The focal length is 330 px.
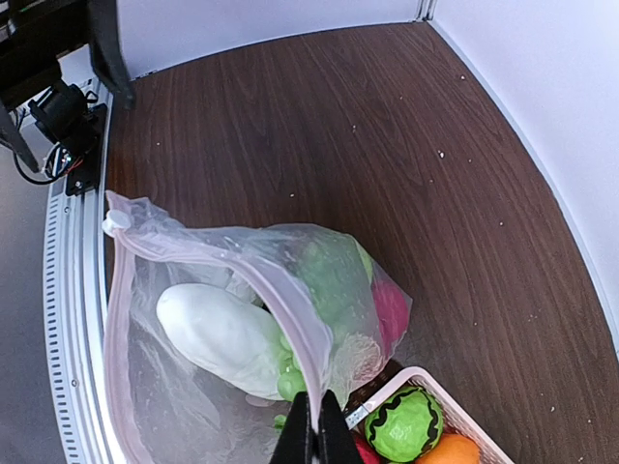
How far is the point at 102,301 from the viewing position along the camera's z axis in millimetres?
381

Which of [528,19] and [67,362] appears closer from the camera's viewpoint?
[67,362]

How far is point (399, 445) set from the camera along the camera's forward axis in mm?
253

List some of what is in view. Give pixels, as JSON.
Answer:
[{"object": "pale pink zipper", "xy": [260, 280]}]

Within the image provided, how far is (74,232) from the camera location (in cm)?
42.0

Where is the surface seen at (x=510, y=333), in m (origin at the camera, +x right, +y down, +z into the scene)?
(0.257, 0.137, 0.363)

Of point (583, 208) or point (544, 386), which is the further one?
point (583, 208)

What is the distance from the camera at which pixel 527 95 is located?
46.7 centimetres

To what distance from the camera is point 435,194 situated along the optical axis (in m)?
0.442

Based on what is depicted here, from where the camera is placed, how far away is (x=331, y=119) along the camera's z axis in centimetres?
49.4

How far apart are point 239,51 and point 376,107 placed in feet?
0.978

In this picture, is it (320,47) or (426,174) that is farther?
(320,47)

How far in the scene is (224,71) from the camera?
0.546 meters

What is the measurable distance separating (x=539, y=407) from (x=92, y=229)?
0.688m

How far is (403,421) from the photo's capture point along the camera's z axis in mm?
260

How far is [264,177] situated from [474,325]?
0.345 meters

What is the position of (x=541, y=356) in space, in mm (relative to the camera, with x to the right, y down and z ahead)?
(308, 172, 349)

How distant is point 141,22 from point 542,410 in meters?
0.932
